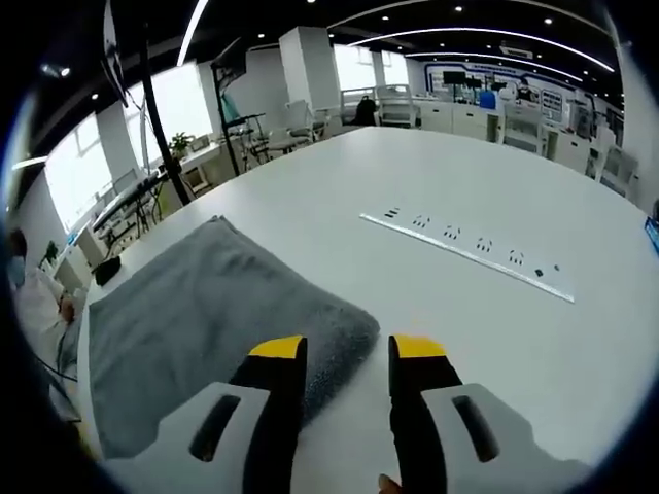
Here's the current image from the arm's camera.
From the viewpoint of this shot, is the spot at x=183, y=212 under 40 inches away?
Yep.
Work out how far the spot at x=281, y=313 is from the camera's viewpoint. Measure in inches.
7.1
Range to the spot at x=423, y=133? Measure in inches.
26.1
